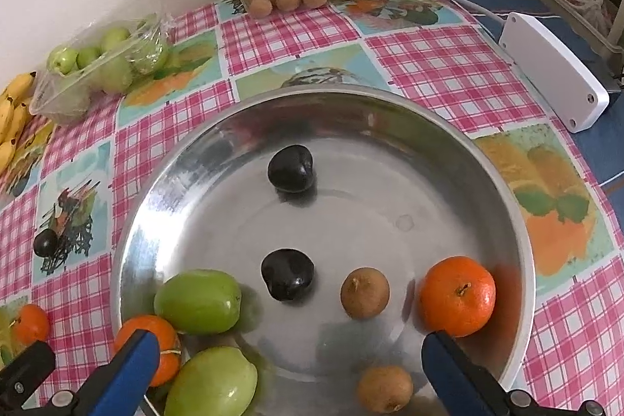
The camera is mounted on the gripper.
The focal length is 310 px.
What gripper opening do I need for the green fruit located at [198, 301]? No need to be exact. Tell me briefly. Approximately 34 mm.
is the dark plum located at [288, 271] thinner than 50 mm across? Yes
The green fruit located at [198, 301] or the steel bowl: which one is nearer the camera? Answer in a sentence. It looks like the green fruit is nearer.
